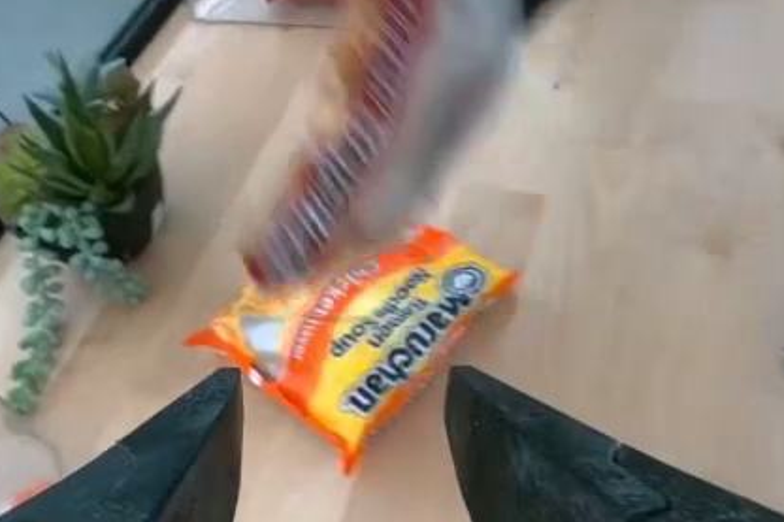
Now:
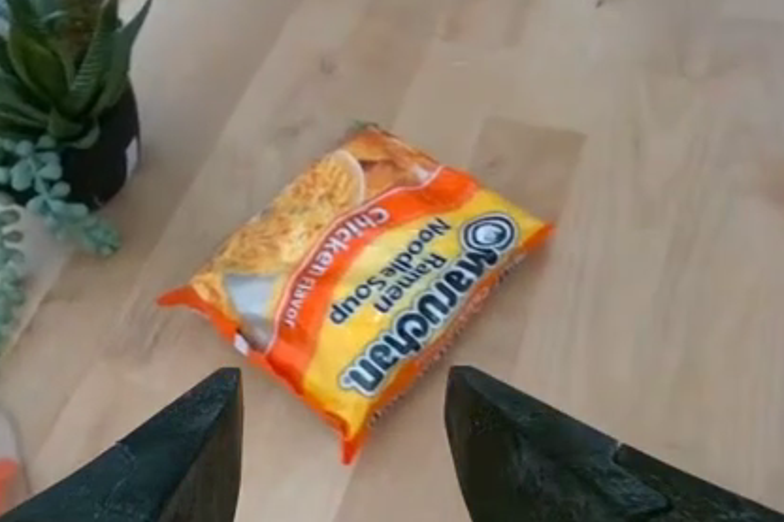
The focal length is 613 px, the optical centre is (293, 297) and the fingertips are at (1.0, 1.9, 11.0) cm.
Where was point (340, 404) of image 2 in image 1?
[340, 424]
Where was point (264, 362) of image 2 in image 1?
[275, 391]
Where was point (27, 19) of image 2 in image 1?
[77, 107]
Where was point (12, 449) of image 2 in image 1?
[53, 472]
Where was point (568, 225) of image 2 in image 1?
[532, 272]
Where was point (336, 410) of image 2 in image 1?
[336, 430]
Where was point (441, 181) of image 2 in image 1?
[424, 238]
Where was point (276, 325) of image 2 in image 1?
[285, 359]
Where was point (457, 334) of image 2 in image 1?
[438, 365]
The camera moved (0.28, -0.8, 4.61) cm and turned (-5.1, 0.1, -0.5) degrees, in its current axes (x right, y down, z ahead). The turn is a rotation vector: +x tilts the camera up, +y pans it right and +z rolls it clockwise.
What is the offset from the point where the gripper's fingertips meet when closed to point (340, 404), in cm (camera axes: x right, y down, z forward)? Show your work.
In image 1: (340, 424)
Lens distortion: small
With the camera's turn undone = (340, 424) rotated by (5.1, -0.1, 0.5) degrees = (337, 368)
Parallax in y = 368 - 404 = -36 px
Pixels from centre = 368 - 297 = 71 px
Depth = (focal length * move down - pixels from centre * move ahead) / parallax = (613 * (-0.8) - 71 * 4.61) / (-36) = (-490.4 - 327.31) / (-36) = -817.71 / (-36) = 22.7 cm
Right of the camera = (x - centre x) * depth / focal length = (340 - 293) * 22.7 / 613 = 1.7 cm
Down from the camera = (y - centre y) * depth / focal length = (404 - 297) * 22.7 / 613 = 4.0 cm
Offset = (right, down, depth) - fingertips = (1.7, 4.0, 22.7) - (1.0, 1.9, 11.0) = (0.7, 2.1, 11.7) cm
Would the fingertips close on that exact spot? no
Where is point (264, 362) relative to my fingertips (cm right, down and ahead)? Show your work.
In image 1: (275, 391)
Lens distortion: small
With the camera's turn undone = (275, 391) rotated by (5.1, -0.1, 0.5) degrees = (274, 336)
Parallax in y = 336 - 362 = -26 px
Pixels from centre = 336 - 297 = 39 px
Depth = (focal length * move down - pixels from centre * move ahead) / parallax = (613 * (-0.8) - 39 * 4.61) / (-26) = (-490.4 - 179.79) / (-26) = -670.19 / (-26) = 25.8 cm
Right of the camera = (x - centre x) * depth / focal length = (264 - 293) * 25.8 / 613 = -1.2 cm
Down from the camera = (y - centre y) * depth / focal length = (362 - 297) * 25.8 / 613 = 2.7 cm
Offset = (right, down, depth) - fingertips = (-1.2, 2.7, 25.8) - (1.0, 1.9, 11.0) = (-2.2, 0.8, 14.8) cm
Would the fingertips close on that exact spot? no
